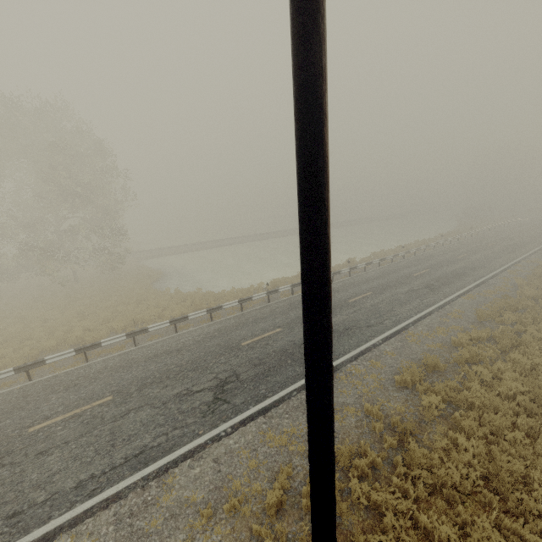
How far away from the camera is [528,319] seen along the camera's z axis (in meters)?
12.4

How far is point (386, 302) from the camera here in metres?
15.7

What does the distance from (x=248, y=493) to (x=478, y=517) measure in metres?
4.78

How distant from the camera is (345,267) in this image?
2462cm

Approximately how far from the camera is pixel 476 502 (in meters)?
5.79

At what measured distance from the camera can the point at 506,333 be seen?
434 inches

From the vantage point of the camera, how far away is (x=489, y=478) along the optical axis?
19.6ft

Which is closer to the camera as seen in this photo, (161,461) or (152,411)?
(161,461)

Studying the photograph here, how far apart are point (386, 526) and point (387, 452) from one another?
1.81 meters

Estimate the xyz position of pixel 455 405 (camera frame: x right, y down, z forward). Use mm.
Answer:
(5613, 4090, 8258)

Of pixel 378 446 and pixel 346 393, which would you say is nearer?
pixel 378 446

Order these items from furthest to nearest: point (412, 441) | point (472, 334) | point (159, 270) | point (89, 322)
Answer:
point (159, 270)
point (89, 322)
point (472, 334)
point (412, 441)

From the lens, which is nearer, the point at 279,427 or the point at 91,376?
the point at 279,427

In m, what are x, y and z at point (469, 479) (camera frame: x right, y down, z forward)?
(4.26, 4.48, 5.82)

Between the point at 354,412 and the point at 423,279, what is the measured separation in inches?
560

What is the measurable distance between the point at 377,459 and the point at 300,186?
23.3ft

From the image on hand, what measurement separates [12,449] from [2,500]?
1741 mm

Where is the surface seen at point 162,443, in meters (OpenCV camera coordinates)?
(-2.99, 4.74, 7.46)

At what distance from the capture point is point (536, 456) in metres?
6.67

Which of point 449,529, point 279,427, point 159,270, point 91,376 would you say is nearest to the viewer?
point 449,529

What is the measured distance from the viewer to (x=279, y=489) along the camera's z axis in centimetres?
619
